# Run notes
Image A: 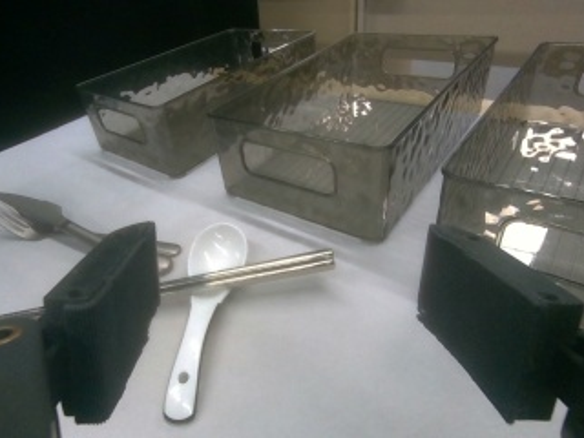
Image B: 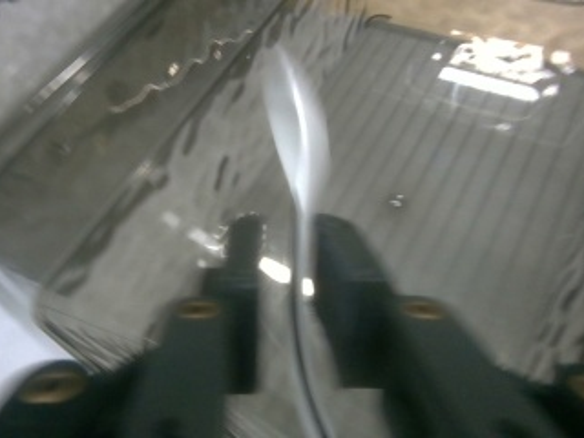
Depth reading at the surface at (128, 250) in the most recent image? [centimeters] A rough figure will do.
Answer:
I'd estimate 15 cm.
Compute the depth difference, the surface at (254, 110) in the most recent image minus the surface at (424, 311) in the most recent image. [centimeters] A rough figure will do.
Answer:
The surface at (254, 110) in the most recent image is farther by 12 cm.
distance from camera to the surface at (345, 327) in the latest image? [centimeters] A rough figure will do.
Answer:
It's 8 cm away.
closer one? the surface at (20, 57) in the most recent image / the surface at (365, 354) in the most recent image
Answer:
The surface at (365, 354) in the most recent image, it seems.
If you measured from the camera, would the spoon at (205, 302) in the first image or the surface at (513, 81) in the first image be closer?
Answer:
It's the spoon at (205, 302) in the first image.
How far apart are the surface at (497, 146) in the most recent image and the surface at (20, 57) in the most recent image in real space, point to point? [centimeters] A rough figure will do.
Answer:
Just about 32 cm.
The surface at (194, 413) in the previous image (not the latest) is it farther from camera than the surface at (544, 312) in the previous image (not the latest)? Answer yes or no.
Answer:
yes
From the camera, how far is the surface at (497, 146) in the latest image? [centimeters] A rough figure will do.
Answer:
About 22 cm.
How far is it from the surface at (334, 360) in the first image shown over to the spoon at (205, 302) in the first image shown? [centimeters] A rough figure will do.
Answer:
They're about 8 cm apart.
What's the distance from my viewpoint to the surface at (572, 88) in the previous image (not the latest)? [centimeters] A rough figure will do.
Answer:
I'd say 39 cm.
